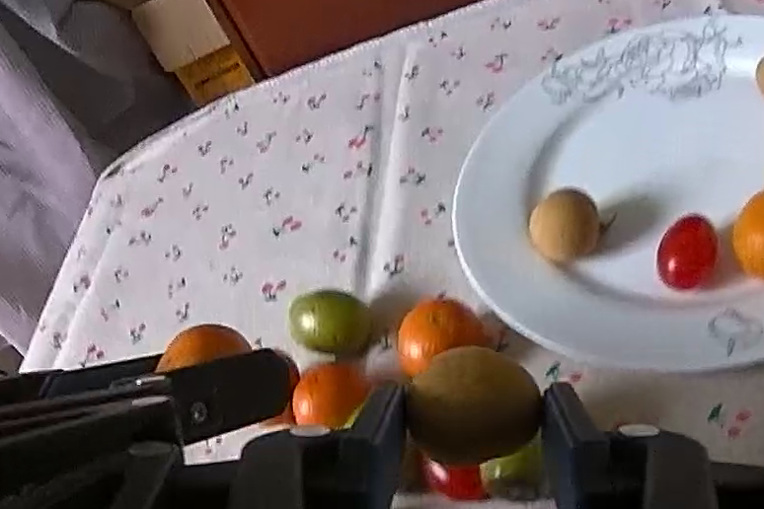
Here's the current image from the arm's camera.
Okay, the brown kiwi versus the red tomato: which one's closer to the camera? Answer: The brown kiwi
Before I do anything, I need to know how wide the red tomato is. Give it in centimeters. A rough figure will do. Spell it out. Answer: Two centimetres
